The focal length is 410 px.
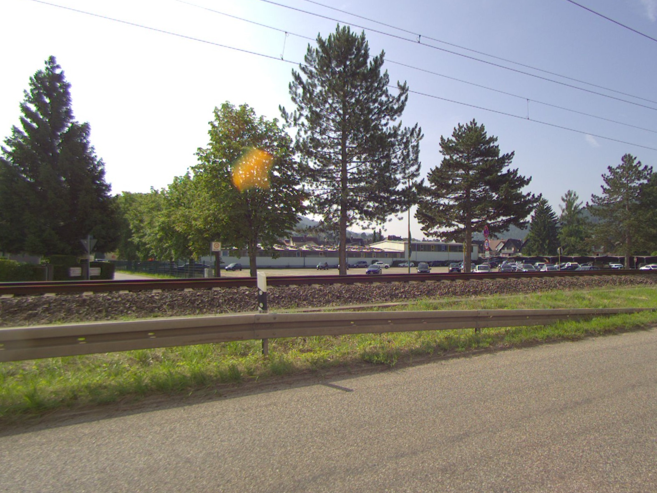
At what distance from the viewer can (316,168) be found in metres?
26.5

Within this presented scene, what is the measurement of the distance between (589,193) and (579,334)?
47.5m

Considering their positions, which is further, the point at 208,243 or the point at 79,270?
the point at 208,243

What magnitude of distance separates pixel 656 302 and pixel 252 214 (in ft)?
74.2

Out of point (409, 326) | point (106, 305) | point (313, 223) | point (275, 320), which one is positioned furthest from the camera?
point (313, 223)

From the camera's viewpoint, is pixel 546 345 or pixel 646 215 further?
pixel 646 215

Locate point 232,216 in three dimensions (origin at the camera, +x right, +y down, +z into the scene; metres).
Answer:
(-6.27, -1.87, 27.28)

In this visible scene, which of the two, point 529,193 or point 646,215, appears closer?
point 529,193

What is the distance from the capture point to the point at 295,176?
2851cm

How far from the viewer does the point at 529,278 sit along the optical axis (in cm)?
1385

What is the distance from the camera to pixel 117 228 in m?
27.7

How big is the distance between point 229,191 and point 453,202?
17.0 m

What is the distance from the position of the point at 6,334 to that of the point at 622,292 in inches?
608

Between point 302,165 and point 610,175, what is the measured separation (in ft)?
123

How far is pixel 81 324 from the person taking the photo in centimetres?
706

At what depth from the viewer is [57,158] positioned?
83.0 feet

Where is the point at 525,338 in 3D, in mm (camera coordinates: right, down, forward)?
(3420, 1533, 6925)

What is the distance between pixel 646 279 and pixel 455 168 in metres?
19.7

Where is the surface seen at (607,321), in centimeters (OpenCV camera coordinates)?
(584, 151, 827)

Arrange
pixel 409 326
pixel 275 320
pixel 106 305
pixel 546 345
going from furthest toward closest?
1. pixel 106 305
2. pixel 546 345
3. pixel 409 326
4. pixel 275 320

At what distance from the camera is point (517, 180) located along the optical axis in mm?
32385

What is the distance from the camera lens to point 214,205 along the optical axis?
25.0m

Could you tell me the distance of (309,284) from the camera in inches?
425
